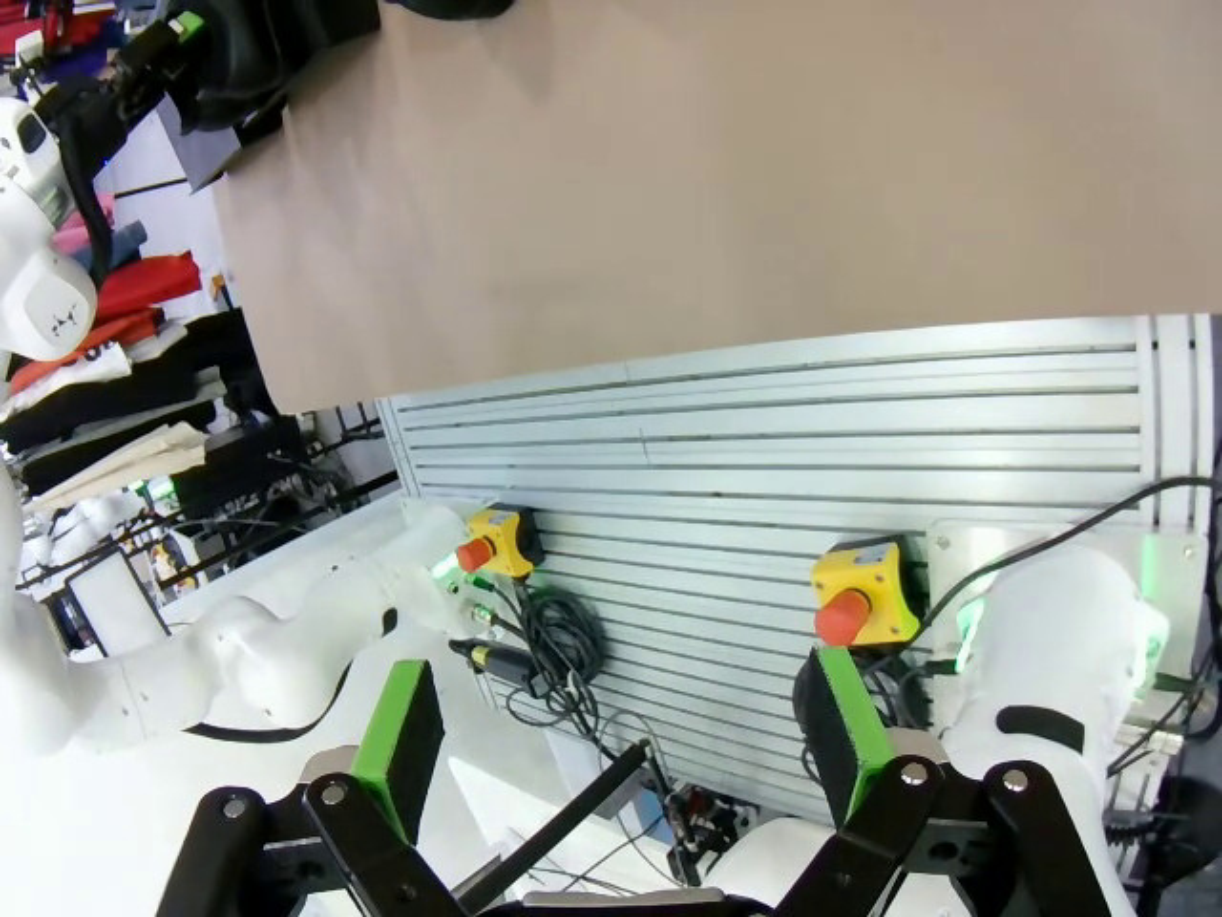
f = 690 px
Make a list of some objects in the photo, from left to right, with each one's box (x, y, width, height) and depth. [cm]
- black object: [0, 353, 197, 102], 164.9 cm
- beige folded cloth: [29, 422, 177, 90], 169.2 cm
- red folded cloth: [94, 252, 106, 75], 160.1 cm
- black object: [172, 416, 135, 102], 277.1 cm
- black object: [449, 640, 91, 55], 100.3 cm
- black object: [506, 581, 109, 177], 91.4 cm
- black object: [909, 476, 313, 170], 40.2 cm
- black object: [997, 705, 88, 50], 32.4 cm

